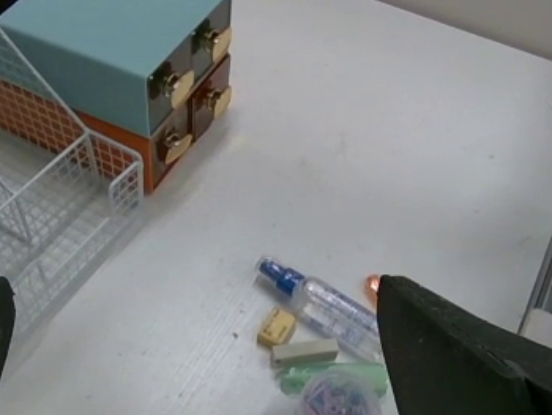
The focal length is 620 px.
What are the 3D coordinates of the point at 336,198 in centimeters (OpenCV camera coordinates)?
(6.1, -0.9, 64.3)

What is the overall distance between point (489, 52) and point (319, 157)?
317 mm

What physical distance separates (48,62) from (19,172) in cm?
13.6

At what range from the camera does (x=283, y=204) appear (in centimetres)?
63.0

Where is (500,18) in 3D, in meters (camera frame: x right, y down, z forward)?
(0.294, -0.249, 0.848)

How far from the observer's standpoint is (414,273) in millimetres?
591

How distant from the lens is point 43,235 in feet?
1.87

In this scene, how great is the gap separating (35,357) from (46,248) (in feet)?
0.37

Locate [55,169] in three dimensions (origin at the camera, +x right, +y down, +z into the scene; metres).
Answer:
(-0.229, -0.040, 0.625)

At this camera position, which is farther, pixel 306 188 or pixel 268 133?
pixel 268 133

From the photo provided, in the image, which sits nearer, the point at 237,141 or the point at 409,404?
the point at 409,404

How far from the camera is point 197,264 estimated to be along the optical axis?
57.0 cm

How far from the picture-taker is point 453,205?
65.3cm

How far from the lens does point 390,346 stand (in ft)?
0.46

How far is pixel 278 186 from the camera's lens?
0.64m

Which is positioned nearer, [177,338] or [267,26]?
[177,338]

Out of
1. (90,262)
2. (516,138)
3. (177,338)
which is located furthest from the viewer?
(516,138)

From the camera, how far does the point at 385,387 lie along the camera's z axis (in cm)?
50.3

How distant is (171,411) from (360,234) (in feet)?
0.83

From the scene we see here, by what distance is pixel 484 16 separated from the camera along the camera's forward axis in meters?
0.86

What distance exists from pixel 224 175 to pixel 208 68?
4.35 inches

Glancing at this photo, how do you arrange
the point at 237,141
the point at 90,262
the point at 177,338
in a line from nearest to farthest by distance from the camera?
1. the point at 177,338
2. the point at 90,262
3. the point at 237,141

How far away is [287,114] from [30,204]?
30.4 centimetres
